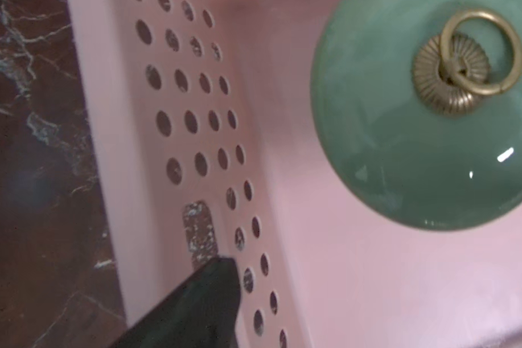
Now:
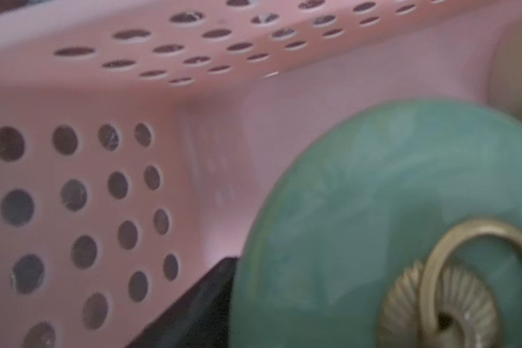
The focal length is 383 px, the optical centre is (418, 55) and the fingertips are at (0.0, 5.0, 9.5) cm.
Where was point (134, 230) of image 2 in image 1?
[208, 82]
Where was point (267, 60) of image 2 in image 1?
out of view
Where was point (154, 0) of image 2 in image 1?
out of view
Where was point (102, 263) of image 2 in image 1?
[192, 93]
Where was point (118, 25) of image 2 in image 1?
out of view
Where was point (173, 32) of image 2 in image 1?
out of view
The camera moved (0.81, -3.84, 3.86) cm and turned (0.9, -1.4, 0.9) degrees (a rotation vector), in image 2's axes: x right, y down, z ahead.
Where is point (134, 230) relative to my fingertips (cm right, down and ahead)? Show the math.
Match in image 1: (208, 82)
Lens distortion: small
Without the rotation = (208, 82) rotated by (-0.9, 1.4, -0.9) degrees = (220, 91)
Parallax in y = 91 − 230 = -139 px
Pixels from centre = 91 − 55 = 36 px
Depth = (focal length × move down − pixels from centre × move ahead) ÷ parallax = (383 × (-3.84) − 36 × 3.86) ÷ (-139) = (-1470.72 − 138.96) ÷ (-139) = -1609.68 ÷ (-139) = 11.6 cm
Right of the camera ≈ -8.6 cm
Down from the camera ≈ 5.0 cm
From the fingertips = (right, down, depth) − fingertips = (-8.6, 5.0, 11.6) − (0.0, 5.0, 9.5) = (-8.6, 0.0, 2.1) cm
Would closing now pinch that exact spot? no
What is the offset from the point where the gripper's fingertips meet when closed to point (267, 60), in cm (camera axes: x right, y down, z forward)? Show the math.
Match in image 1: out of view, so can't triangulate
Estimated depth ≈ 15.1 cm
Right of the camera = (x − centre x) × depth ÷ focal length = (267 − 418) × 15.1 ÷ 383 = -6.0 cm
Down from the camera = (y − centre y) × depth ÷ focal length = (60 − 55) × 15.1 ÷ 383 = 0.2 cm
From the fingertips = (right, down, depth) − fingertips = (-6.0, 0.2, 15.1) − (0.0, 5.0, 9.5) = (-6.0, -4.8, 5.6) cm
Would closing now pinch that exact spot? no
